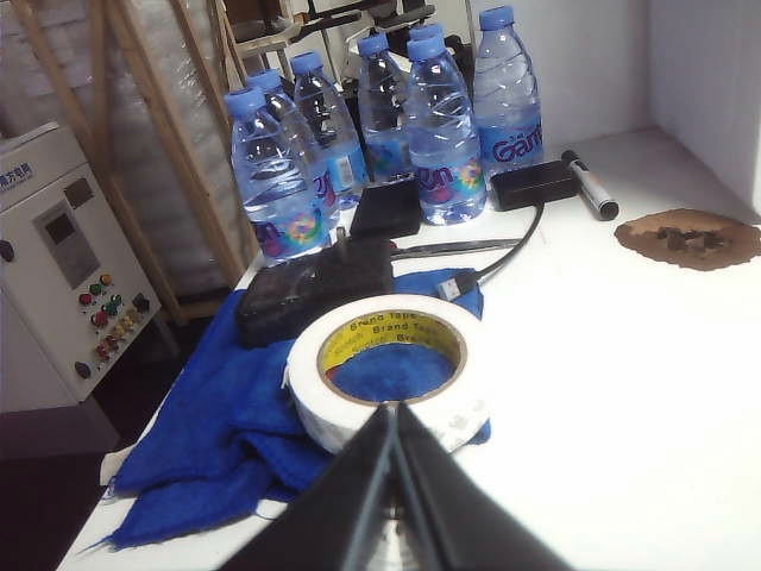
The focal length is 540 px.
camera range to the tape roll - 27.4 centimeters
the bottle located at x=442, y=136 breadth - 6.1 centimeters
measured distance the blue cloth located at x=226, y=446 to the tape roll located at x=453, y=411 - 13.9 centimeters
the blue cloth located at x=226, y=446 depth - 31.8 centimeters
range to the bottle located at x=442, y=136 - 48.4 centimeters
